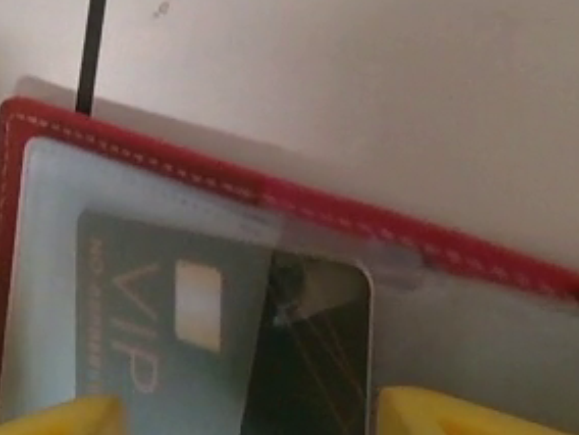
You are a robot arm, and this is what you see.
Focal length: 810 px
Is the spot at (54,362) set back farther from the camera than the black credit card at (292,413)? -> Yep.
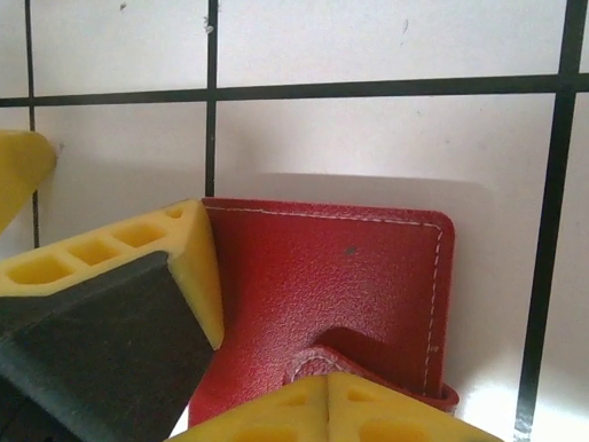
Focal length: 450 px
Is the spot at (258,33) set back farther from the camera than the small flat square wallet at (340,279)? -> Yep.
